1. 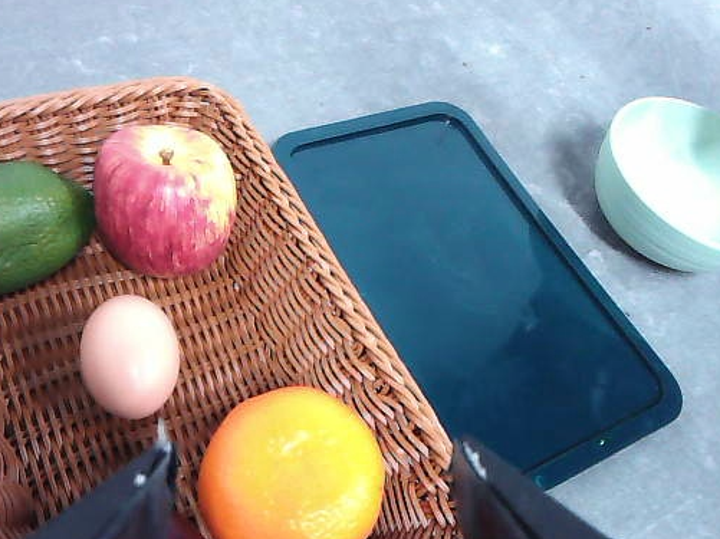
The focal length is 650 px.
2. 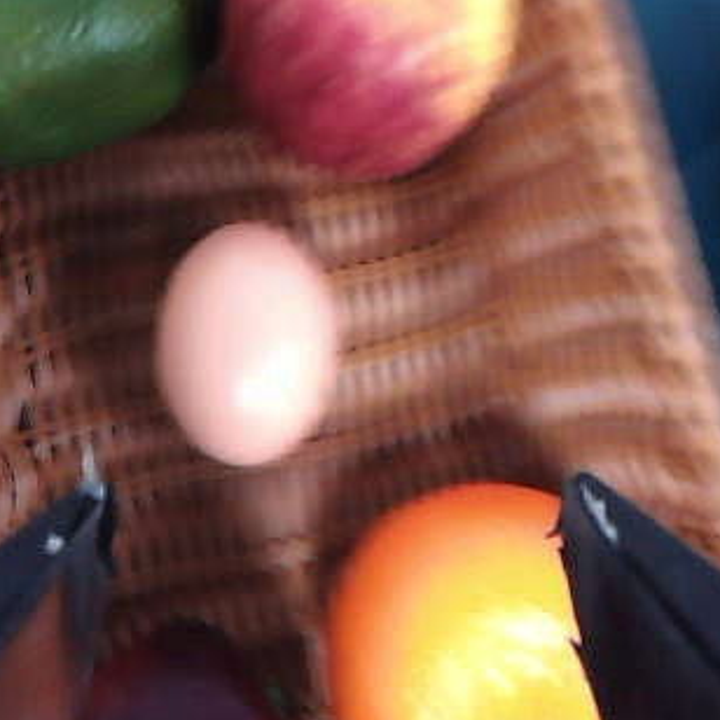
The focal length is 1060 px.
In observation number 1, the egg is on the left.
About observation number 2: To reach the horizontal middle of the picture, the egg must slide right.
